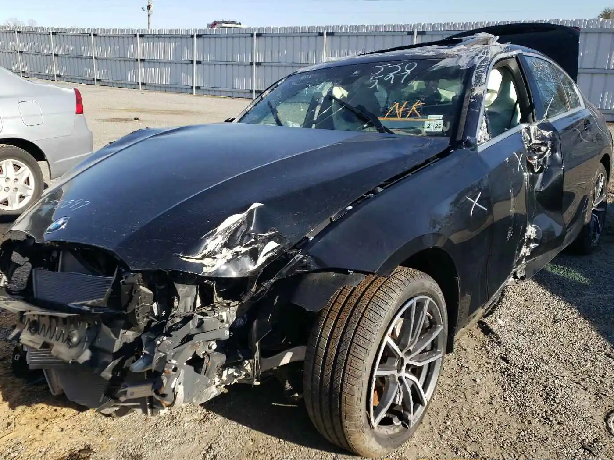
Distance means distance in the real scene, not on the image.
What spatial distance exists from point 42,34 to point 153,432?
28.9m

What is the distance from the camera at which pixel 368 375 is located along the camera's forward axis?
2140 millimetres

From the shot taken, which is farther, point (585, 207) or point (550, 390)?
point (585, 207)

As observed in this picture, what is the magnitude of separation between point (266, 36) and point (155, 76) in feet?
19.9

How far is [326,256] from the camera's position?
6.72 feet

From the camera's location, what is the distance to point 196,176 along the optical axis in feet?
8.06

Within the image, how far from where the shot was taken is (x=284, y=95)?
12.6ft

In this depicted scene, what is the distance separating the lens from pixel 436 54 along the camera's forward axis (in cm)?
343

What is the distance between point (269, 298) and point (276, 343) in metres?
0.25

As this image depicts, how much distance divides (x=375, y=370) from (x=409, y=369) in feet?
1.15

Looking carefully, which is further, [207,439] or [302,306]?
[207,439]

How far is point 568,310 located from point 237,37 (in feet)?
62.2

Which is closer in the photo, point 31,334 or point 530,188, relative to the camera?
point 31,334

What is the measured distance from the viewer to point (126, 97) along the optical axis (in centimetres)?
1947

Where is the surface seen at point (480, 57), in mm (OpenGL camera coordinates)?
(1038, 1037, -3274)

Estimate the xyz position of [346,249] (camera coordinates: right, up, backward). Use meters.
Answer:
(0.15, -0.08, -2.08)

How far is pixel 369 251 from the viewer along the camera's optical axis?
210cm

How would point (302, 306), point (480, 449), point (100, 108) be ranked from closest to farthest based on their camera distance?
point (302, 306) → point (480, 449) → point (100, 108)

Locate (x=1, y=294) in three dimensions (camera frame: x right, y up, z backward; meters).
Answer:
(-1.40, -0.29, -2.42)

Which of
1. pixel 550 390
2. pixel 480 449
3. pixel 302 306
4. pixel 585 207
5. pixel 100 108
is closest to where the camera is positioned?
pixel 302 306

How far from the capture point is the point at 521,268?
3.40 m

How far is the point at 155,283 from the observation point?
2.04 metres

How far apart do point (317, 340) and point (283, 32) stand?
18878 millimetres
